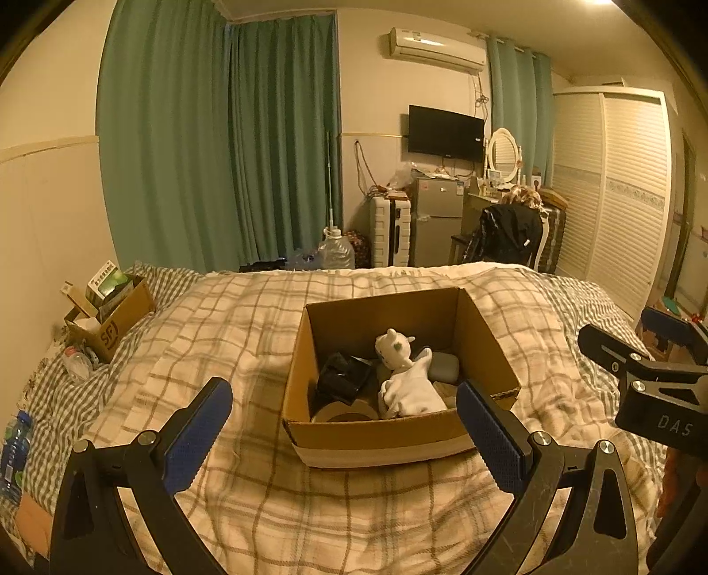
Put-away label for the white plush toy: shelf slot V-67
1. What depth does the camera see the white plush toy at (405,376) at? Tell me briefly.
It's roughly 29.2 cm from the lens.
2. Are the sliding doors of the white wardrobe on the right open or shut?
The wardrobe's sliding doors are shut.
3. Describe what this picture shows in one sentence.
A bedroom is seen past black gripper jaws, with an open cardboard box holding a white plush toy and other items on a plaid-covered bed.
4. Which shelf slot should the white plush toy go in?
Slot V-67
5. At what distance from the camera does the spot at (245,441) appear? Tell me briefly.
26.7 cm from the camera.
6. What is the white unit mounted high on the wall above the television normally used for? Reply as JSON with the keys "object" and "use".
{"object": "air conditioner", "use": "cooling or heating the air in a room"}
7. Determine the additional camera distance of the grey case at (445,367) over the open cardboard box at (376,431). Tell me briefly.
Depth difference is 13.8 cm.
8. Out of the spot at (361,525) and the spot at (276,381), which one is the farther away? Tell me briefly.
That's the spot at (276,381).
